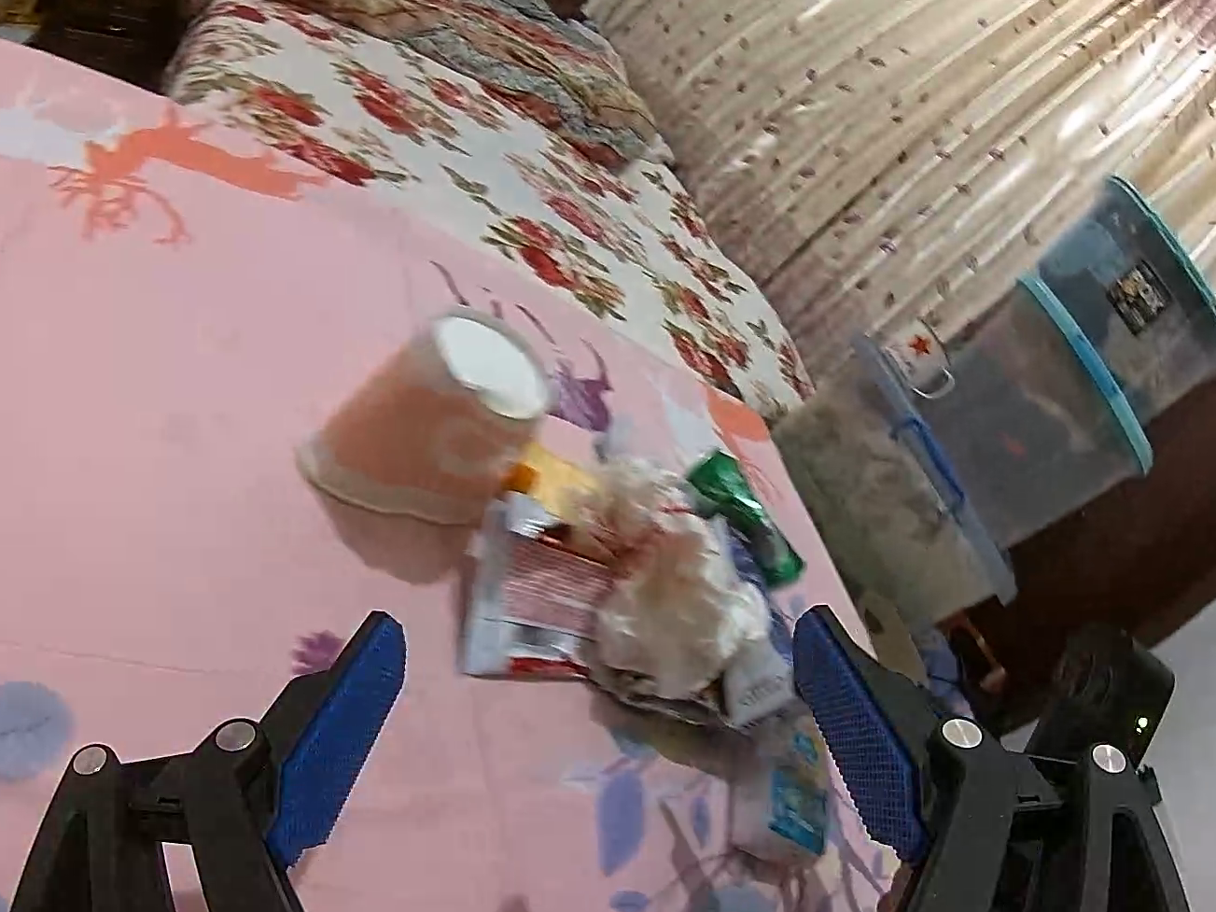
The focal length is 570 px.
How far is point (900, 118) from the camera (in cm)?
126.8
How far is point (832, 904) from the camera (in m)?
0.279
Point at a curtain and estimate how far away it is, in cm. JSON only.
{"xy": [946, 51], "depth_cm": 113.3}
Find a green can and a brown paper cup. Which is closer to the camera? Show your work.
Green can: at (746, 513), depth: about 35.5 cm
Brown paper cup: at (433, 429), depth: about 19.6 cm
Depths: 19.6 < 35.5
Closer to the camera: brown paper cup
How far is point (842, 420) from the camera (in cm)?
83.4
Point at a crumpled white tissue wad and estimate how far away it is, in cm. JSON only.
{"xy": [680, 593], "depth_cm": 24.1}
